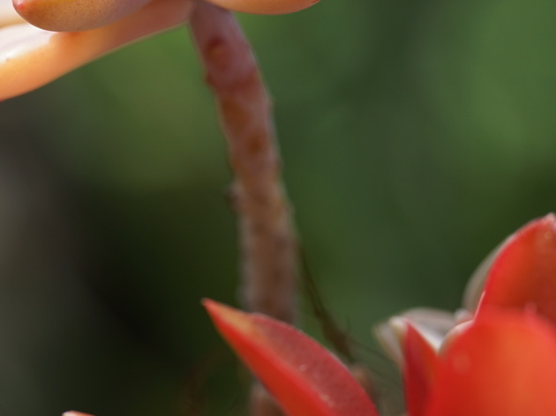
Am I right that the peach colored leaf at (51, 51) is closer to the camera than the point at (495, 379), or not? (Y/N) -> N
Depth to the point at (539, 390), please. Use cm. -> 12.9cm
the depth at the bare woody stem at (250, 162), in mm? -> 182mm
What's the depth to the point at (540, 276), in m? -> 0.146m
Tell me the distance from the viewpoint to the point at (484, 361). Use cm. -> 12.9cm
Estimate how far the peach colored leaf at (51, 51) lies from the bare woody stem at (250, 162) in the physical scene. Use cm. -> 2.9cm
